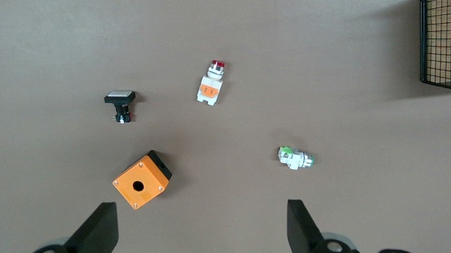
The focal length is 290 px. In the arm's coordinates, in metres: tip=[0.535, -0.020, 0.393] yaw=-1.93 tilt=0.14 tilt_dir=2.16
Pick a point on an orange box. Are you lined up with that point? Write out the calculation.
Orange box: pixel (144, 180)
Going straight down, the gripper lands at: (234, 88)
Gap right in the picture ~ -0.166 m
Gap up in the picture ~ -0.163 m
Picture right, in the arm's axes = (cos(yaw), sin(yaw)) = (cos(-1.93), sin(-1.93)) = (-0.352, -0.936)
Picture up, in the arm's axes = (-sin(yaw), cos(yaw)) = (0.936, -0.352)
Move = gap right * picture right + gap up * picture up = -0.166 * (-0.352, -0.936) + (-0.163) * (0.936, -0.352) = (-0.094, 0.213) m
Target = tip + move = (0.535, -0.020) + (-0.094, 0.213) = (0.441, 0.193) m
Distance to move = sqrt((-0.094)**2 + 0.213**2) = 0.233 m
Lined up (within 0.02 m)? 0.233 >= 0.02, so no
